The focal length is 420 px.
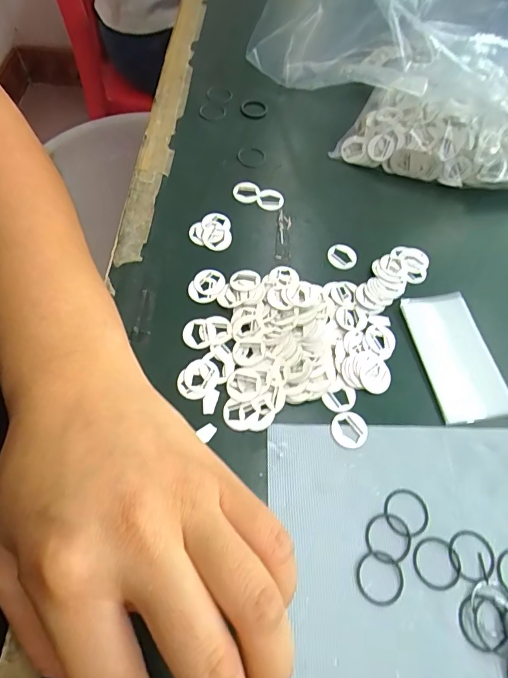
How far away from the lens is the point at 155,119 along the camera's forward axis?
31.3 centimetres

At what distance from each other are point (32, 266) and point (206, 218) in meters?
0.113

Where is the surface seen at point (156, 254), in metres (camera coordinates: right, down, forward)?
(-0.060, -0.052, 0.256)

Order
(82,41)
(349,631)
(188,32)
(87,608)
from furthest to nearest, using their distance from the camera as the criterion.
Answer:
(82,41) → (188,32) → (349,631) → (87,608)

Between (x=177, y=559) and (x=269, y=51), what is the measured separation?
0.363 metres

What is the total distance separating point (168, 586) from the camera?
0.120 m

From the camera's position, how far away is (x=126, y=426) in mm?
157

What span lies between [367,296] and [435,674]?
0.590 feet

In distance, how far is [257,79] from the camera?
34.4cm

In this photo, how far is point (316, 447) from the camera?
0.679ft

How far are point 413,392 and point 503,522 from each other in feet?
0.234

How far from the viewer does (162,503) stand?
13.3cm

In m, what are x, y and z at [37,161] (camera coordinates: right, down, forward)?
(-0.124, -0.101, 0.239)

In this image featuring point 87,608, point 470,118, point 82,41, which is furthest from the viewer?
point 82,41

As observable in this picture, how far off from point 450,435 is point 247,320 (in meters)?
0.122

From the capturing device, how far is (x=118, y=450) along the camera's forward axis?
0.146 m

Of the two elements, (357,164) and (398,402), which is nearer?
(398,402)

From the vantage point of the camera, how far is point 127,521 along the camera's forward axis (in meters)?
0.125

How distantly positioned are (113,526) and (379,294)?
19.0cm

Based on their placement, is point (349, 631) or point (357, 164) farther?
point (357, 164)

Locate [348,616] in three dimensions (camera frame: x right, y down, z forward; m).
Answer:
(0.040, 0.116, 0.174)

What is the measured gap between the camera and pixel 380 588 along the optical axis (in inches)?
7.09

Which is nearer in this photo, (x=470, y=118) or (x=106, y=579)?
(x=106, y=579)
